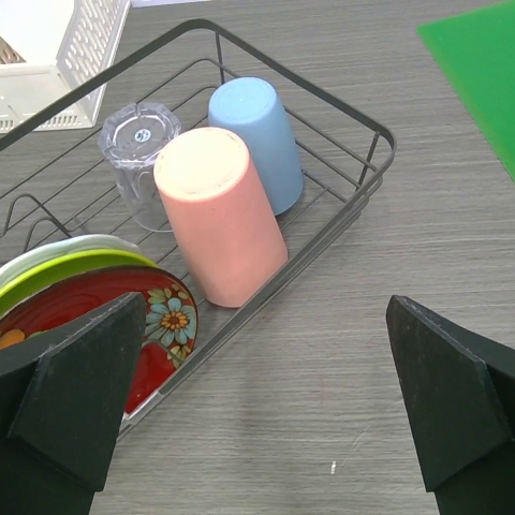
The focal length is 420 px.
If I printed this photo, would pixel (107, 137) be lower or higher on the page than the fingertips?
higher

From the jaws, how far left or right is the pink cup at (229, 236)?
left: 2.6 centimeters

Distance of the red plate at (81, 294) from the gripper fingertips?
14.5 centimeters

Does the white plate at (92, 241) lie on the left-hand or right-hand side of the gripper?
left

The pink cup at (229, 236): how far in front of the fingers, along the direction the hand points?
10.3 centimeters

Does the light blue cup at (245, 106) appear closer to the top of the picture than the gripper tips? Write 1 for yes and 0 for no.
1

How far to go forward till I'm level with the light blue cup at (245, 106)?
20.1 centimeters

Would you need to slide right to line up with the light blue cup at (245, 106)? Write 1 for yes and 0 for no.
0

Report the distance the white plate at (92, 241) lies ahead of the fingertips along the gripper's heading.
9.6 centimeters

